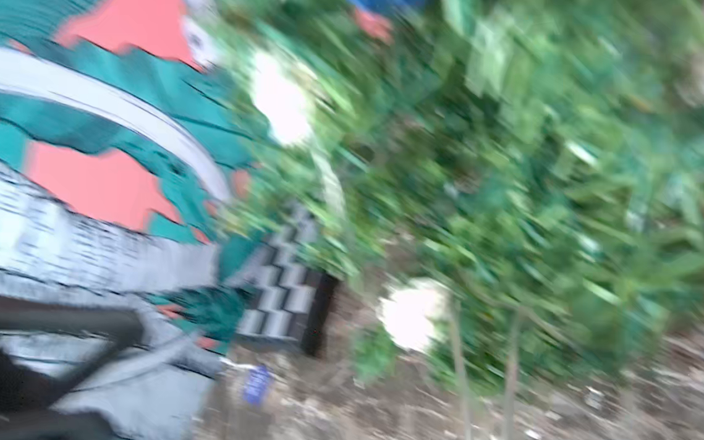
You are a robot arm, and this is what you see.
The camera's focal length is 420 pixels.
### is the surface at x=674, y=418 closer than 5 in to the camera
No

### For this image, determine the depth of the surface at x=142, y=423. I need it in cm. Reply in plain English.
The surface at x=142, y=423 appears at a camera distance of 63 cm.

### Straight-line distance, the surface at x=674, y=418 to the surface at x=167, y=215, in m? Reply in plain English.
Measured point to point, the surface at x=674, y=418 and the surface at x=167, y=215 are 0.64 m apart.

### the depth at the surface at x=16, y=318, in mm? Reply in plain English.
Along the camera's viewing axis, the surface at x=16, y=318 is 181 mm out.

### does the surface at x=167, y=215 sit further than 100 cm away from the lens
No

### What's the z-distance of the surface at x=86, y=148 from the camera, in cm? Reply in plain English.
The depth of the surface at x=86, y=148 is 58 cm.

